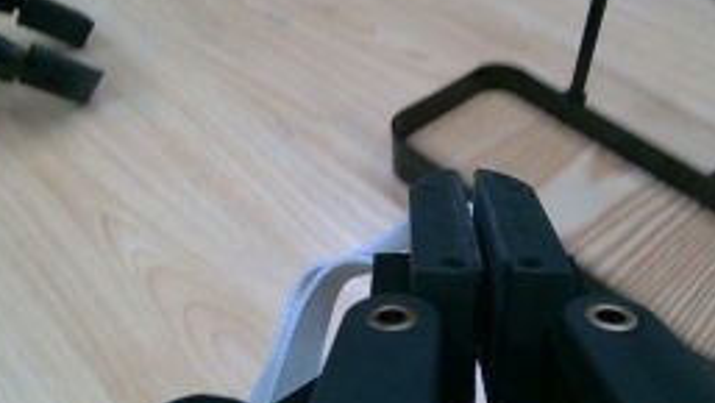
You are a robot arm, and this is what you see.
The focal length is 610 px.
What's the depth to the spot at pixel (582, 398) (inches)? Number only.
Answer:
2.5
Which has the larger distance to the camera, the spot at pixel (429, 282) or the spot at pixel (40, 270)?
Answer:
spot at pixel (40, 270)
How far do you reckon the spot at pixel (182, 379) is from the spot at pixel (449, 20) (inches)? Number only.
Answer:
12.3
The spot at pixel (504, 376) closer than 6.1 inches to the lens? (Y/N)
Answer:
Y
Guess how far the spot at pixel (182, 379) is from the lens. [inches] Number only.
Answer:
10.0
Compute the depth of the spot at pixel (240, 40) in camera coordinates. [inches] Number only.
Answer:
17.0
What's the depth to the spot at pixel (449, 20) (inches)? Number only.
Answer:
17.4
Distance of the spot at pixel (40, 270) relative to the spot at pixel (429, 282) (inches)? Number only.
Answer:
10.6
